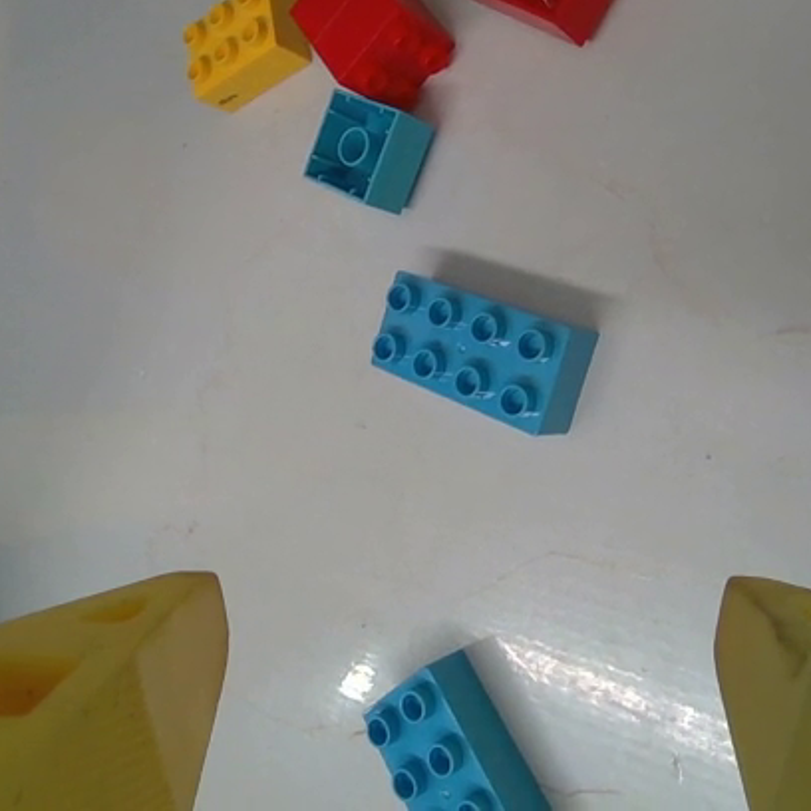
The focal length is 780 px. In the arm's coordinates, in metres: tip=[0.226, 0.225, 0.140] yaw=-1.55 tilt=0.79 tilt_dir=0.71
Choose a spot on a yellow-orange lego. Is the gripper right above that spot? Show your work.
Yellow-orange lego: pixel (247, 46)
Where the gripper would land: (740, 514)
Error right in the image ≈ -0.169 m
Error up in the image ≈ 0.164 m
Image right, in the arm's axes = (cos(yaw), sin(yaw)) = (cos(-1.55), sin(-1.55)) = (0.021, -1.000)
Image up, in the arm's axes = (-sin(yaw), cos(yaw)) = (1.000, 0.021)
Move = error right × image right + error up × image up = -0.169 × (0.021, -1.000) + 0.164 × (1.000, 0.021) = (0.160, 0.172) m
Target = tip + move = (0.226, 0.225) + (0.160, 0.172) = (0.386, 0.397) m
Distance to move = √(0.160² + 0.172²) = 0.235 m
Lined up (within 0.02 m)? 0.235 ≥ 0.02, so no
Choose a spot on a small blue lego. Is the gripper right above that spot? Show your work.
Small blue lego: pixel (370, 146)
Where the gripper would land: (740, 514)
Error right in the image ≈ -0.108 m
Error up in the image ≈ 0.112 m
Image right, in the arm's axes = (cos(yaw), sin(yaw)) = (cos(-1.55), sin(-1.55)) = (0.021, -1.000)
Image up, in the arm's axes = (-sin(yaw), cos(yaw)) = (1.000, 0.021)
Move = error right × image right + error up × image up = -0.108 × (0.021, -1.000) + 0.112 × (1.000, 0.021) = (0.110, 0.110) m
Target = tip + move = (0.226, 0.225) + (0.110, 0.110) = (0.336, 0.335) m
Distance to move = √(0.110² + 0.110²) = 0.156 m
Lined up (within 0.02 m)? 0.156 ≥ 0.02, so no
